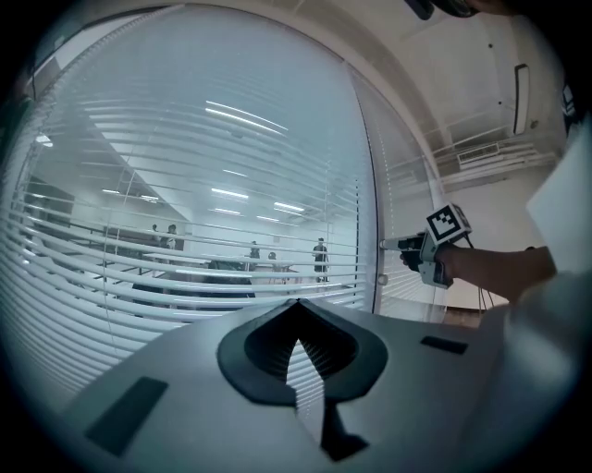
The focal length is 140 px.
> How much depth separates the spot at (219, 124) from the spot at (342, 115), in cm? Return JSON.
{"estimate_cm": 15.7}
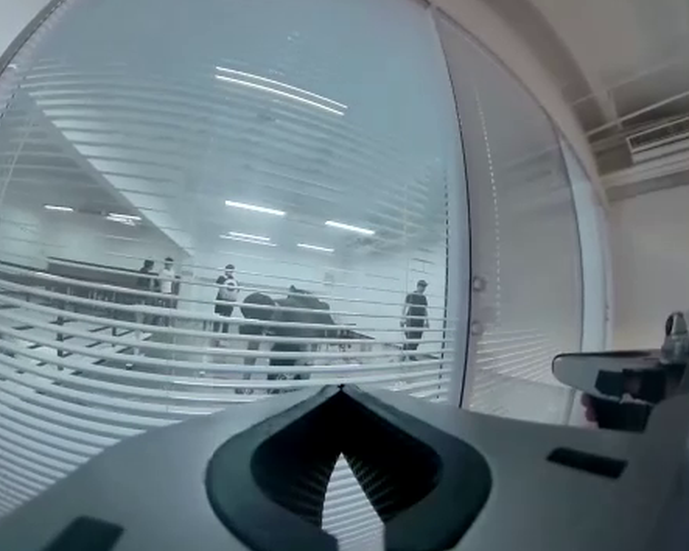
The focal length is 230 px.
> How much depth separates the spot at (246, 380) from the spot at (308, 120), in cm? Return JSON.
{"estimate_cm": 6.4}
